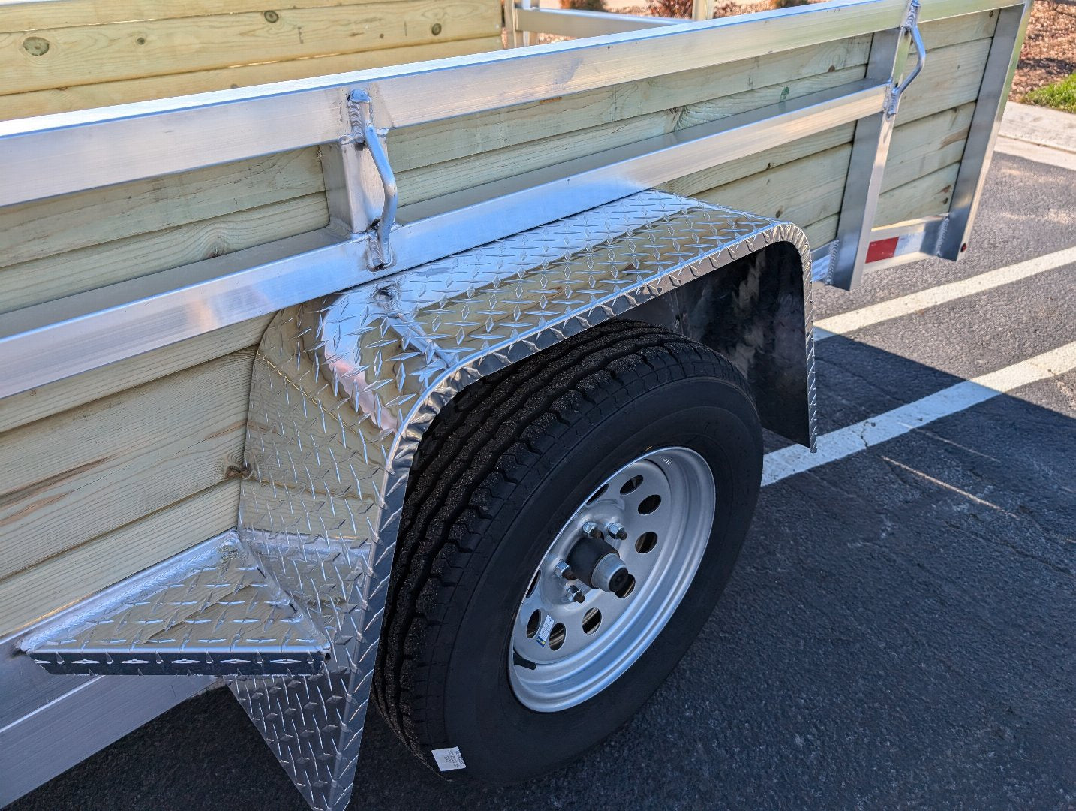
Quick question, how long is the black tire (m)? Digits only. 0.67
